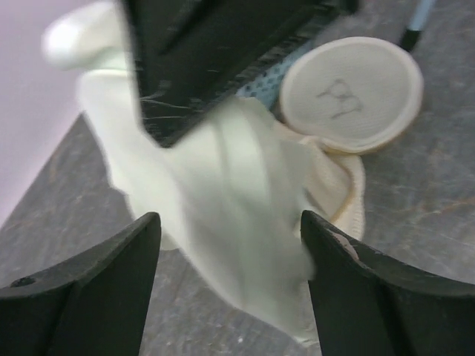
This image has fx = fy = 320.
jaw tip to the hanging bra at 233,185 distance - 35mm
